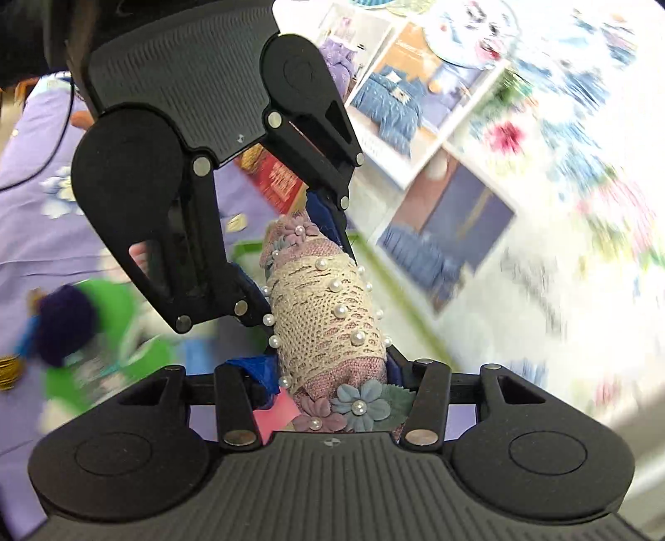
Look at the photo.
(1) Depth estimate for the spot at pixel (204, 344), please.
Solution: 28.4 centimetres
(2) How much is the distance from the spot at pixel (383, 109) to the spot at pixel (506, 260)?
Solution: 31.5 centimetres
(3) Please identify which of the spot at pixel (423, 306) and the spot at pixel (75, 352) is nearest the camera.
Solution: The spot at pixel (75, 352)
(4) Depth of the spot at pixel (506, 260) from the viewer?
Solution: 39.0 centimetres
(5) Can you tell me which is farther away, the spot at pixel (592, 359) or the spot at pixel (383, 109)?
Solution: The spot at pixel (383, 109)
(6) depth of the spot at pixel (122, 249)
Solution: 8.7 centimetres
